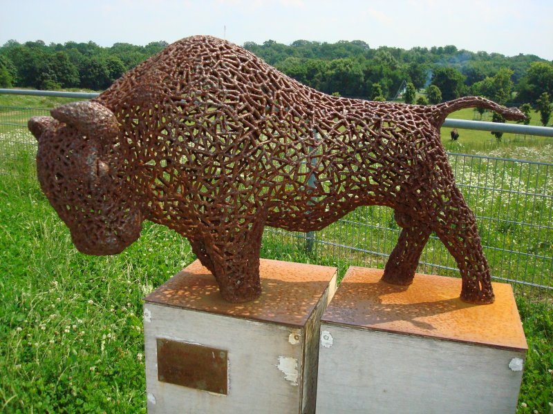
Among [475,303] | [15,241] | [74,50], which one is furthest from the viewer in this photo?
[74,50]

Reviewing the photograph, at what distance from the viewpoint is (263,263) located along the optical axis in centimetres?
361

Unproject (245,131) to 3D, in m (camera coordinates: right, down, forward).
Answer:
(-0.16, -0.39, 2.52)

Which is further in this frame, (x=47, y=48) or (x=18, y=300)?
(x=47, y=48)

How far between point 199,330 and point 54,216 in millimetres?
3892

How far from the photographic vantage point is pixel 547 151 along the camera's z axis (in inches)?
220

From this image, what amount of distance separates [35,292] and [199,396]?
205 centimetres

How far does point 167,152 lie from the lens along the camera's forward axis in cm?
241

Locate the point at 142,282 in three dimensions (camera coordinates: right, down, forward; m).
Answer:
(-1.22, 0.69, 4.44)

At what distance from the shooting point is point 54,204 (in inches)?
94.2

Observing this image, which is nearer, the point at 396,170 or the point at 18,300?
the point at 396,170

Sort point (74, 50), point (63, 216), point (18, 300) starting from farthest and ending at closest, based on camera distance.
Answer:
point (74, 50), point (18, 300), point (63, 216)

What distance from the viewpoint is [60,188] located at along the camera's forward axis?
7.70 feet

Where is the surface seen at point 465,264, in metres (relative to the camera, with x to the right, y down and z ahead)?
(1.12, 0.34, 2.87)

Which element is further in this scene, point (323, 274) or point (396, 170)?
point (323, 274)

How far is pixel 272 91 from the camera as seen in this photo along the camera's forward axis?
262 centimetres

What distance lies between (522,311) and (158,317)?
3.10 m

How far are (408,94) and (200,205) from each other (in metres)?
33.5

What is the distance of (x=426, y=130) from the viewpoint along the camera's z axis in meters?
2.76

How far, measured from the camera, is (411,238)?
305cm

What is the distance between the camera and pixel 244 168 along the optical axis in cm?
250

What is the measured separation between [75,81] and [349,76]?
18867 millimetres

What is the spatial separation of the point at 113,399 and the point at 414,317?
1929 mm
